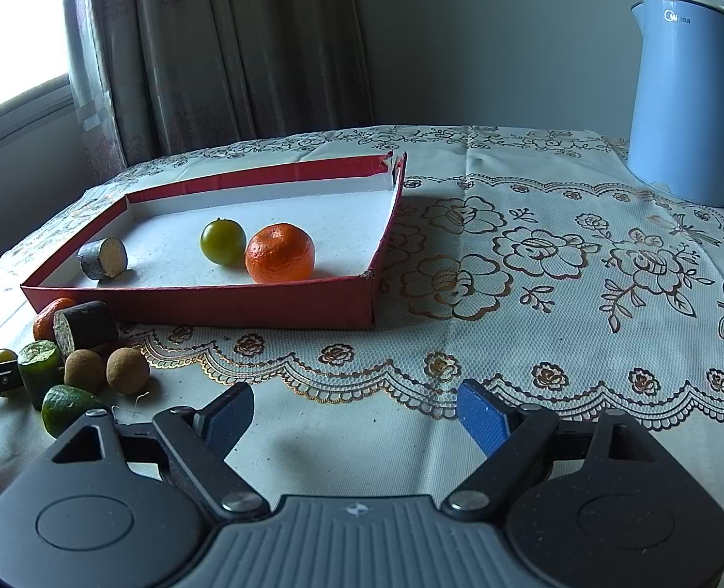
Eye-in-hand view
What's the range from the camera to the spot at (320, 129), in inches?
46.9
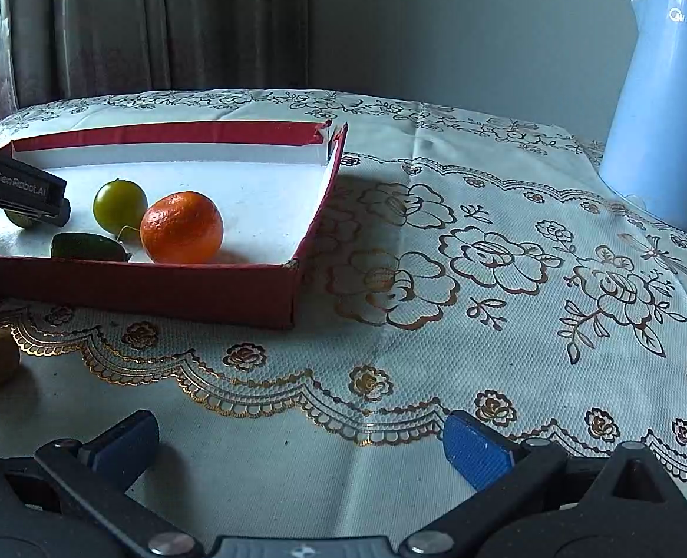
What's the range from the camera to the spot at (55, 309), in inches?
7.7
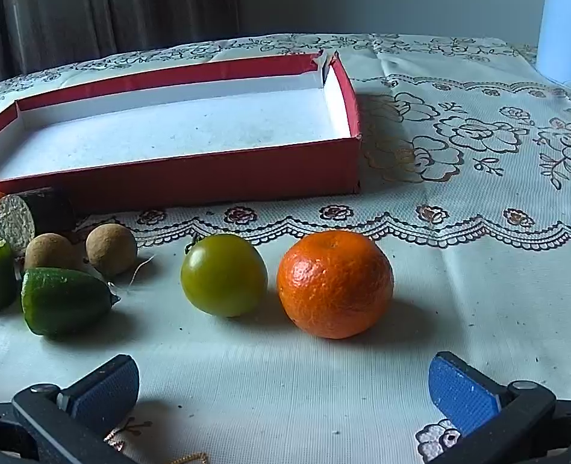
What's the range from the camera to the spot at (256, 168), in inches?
9.6
